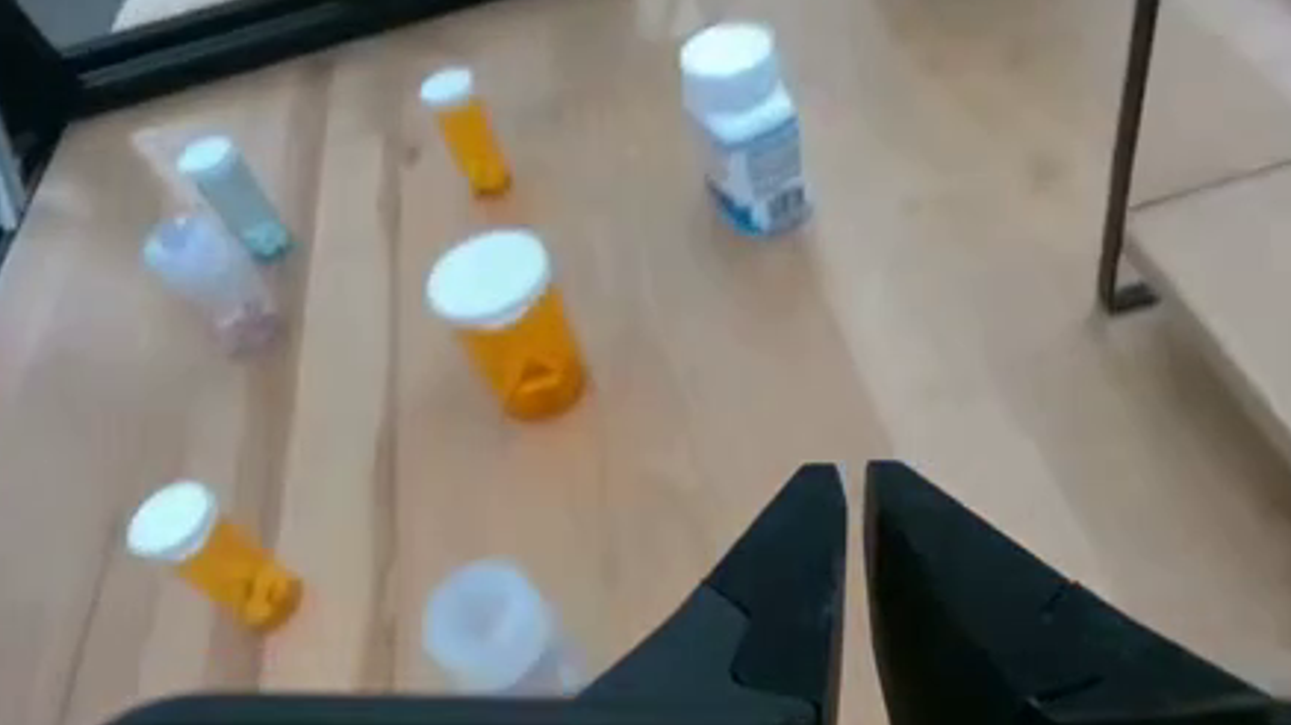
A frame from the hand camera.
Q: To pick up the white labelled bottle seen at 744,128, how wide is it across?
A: around 0.039 m
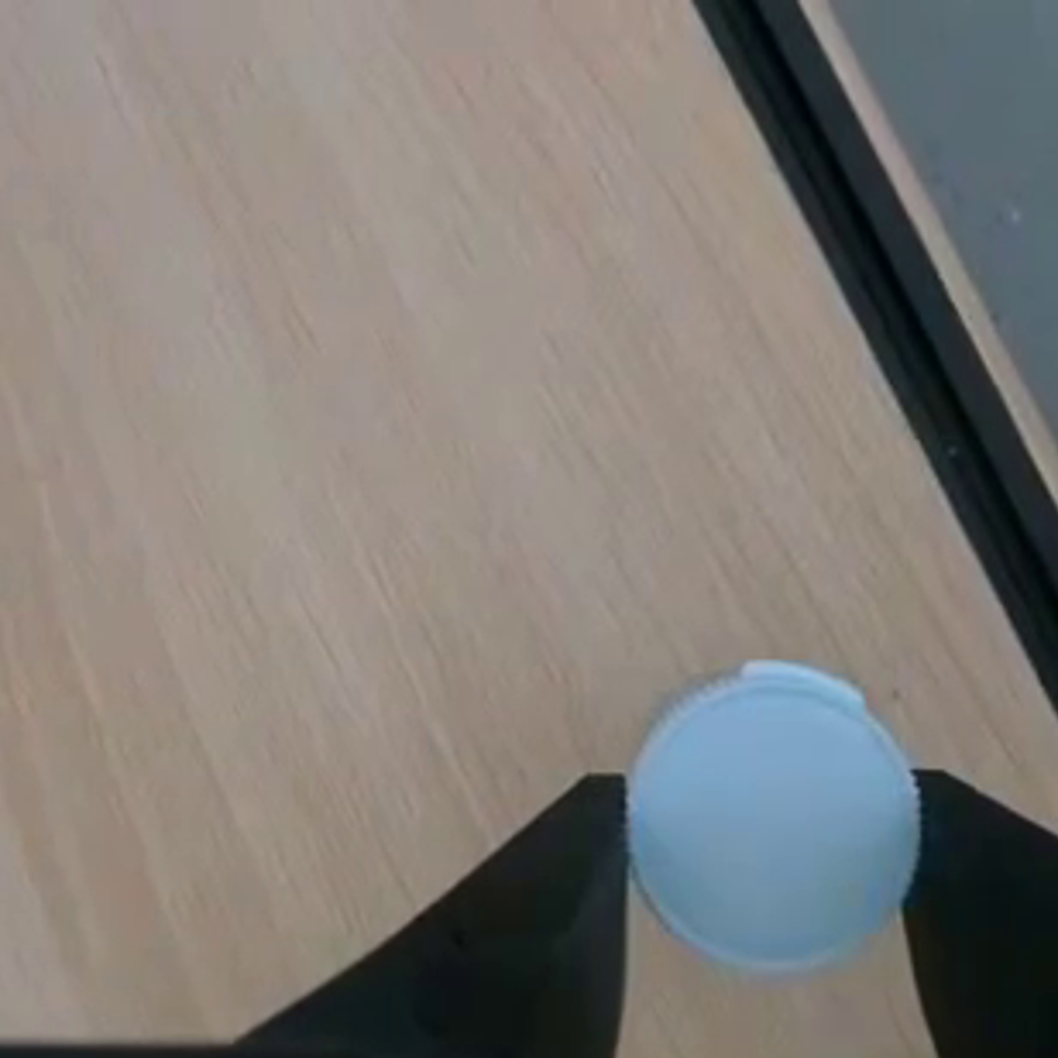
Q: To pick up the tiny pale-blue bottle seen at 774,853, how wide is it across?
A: around 0.025 m
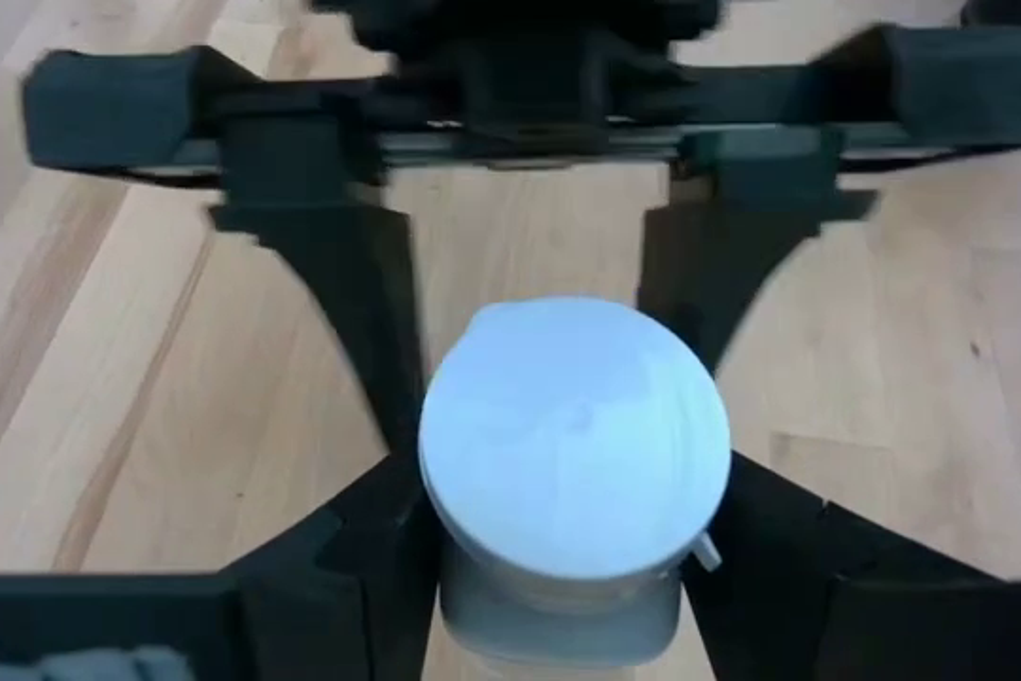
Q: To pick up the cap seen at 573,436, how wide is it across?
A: around 0.038 m
